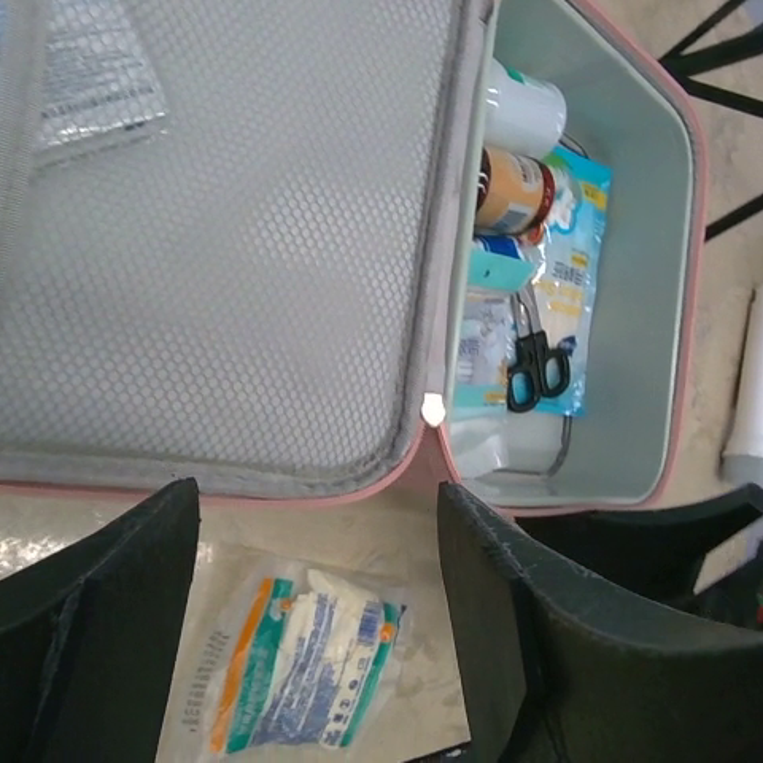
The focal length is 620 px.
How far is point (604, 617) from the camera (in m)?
0.068
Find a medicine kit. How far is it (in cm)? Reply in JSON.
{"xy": [183, 261], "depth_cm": 20.8}
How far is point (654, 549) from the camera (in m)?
0.309
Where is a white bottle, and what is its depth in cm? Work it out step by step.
Pixel: (525, 110)
Edges: (508, 149), (532, 79)
Size in the image = √((532 - 508)² + (149 - 79)²) = 74 px
Physical size ≈ 3.9 cm
Depth = focal length × physical size / size in the image = 620 × 3.9 / 74 = 32.7 cm
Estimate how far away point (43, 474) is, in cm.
19.4
